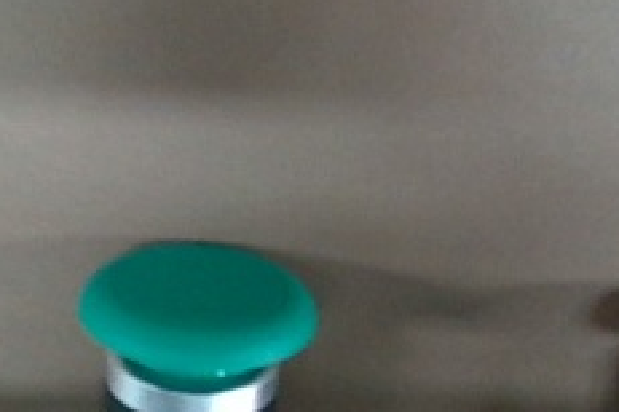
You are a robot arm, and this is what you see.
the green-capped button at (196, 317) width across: 39 mm
